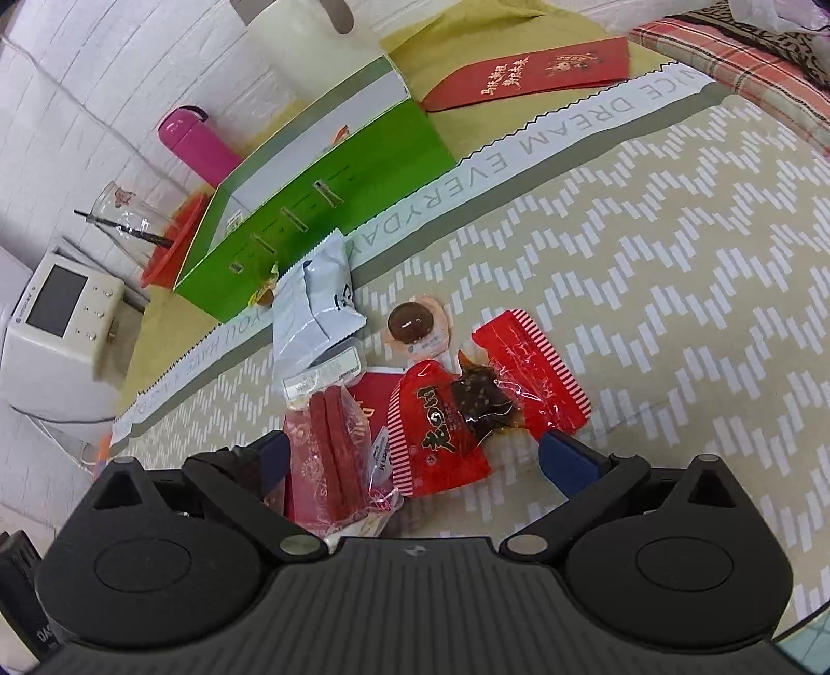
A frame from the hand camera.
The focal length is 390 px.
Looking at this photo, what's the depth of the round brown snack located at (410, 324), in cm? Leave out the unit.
20.8
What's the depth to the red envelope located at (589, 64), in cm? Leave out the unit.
25.0
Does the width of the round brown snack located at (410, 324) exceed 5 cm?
No.
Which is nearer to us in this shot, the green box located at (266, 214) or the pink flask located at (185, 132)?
green box
